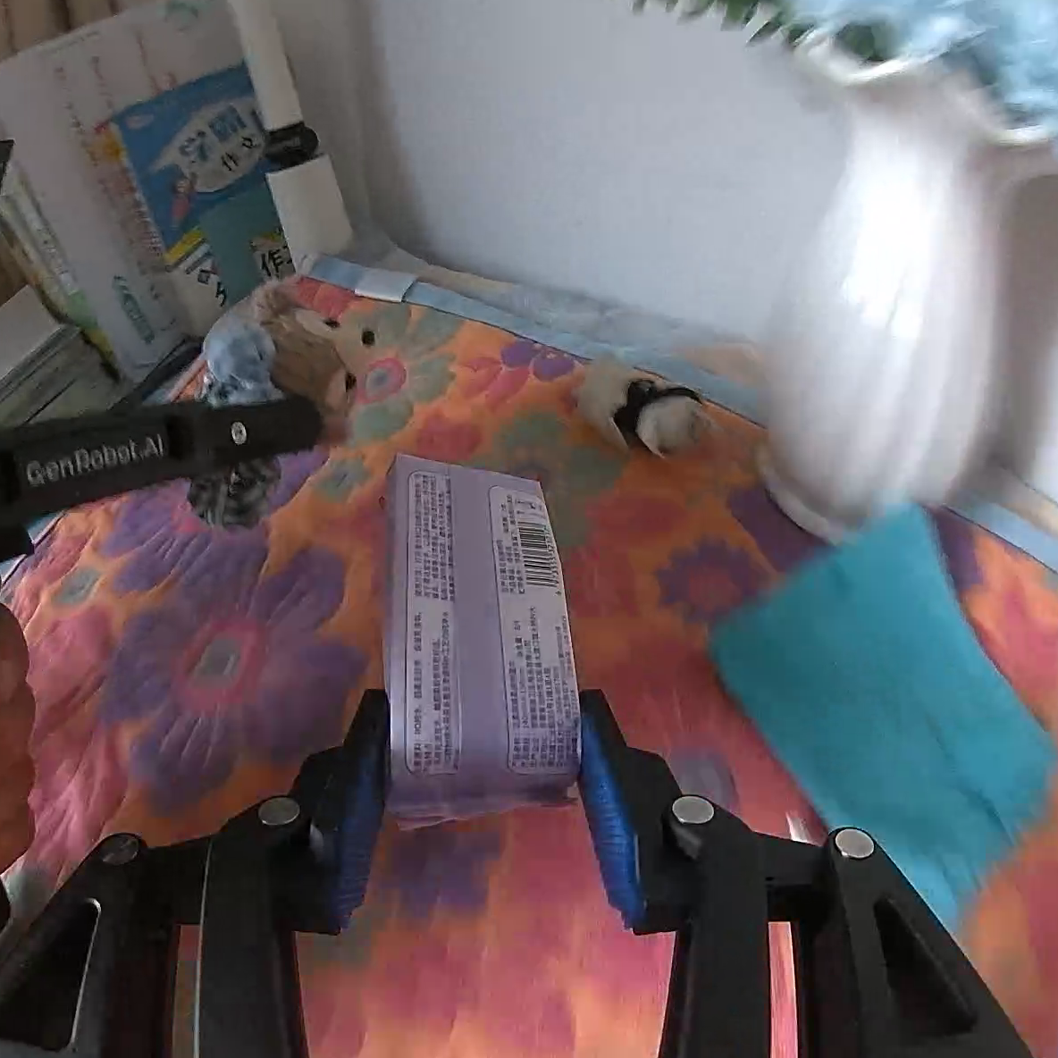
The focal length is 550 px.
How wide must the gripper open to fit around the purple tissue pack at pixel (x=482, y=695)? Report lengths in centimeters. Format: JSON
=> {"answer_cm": 4.0}
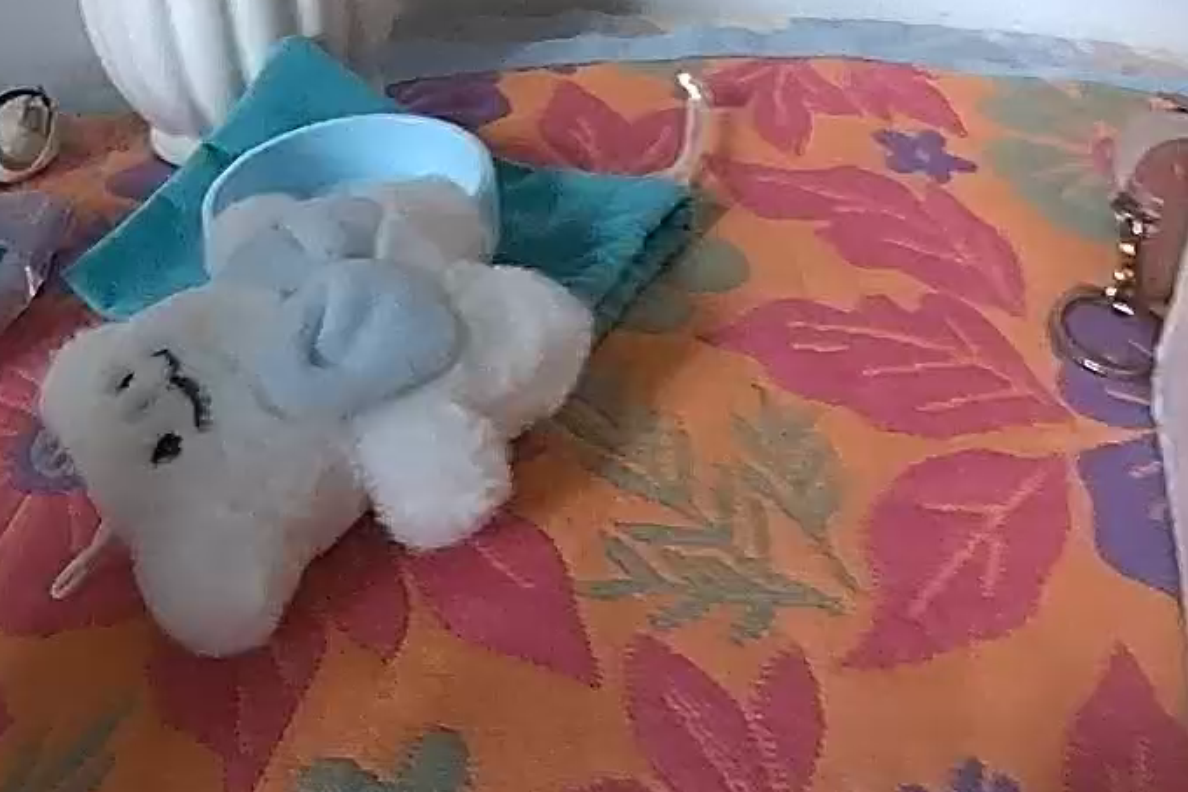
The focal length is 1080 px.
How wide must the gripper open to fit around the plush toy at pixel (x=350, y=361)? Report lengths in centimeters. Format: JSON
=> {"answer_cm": 8.3}
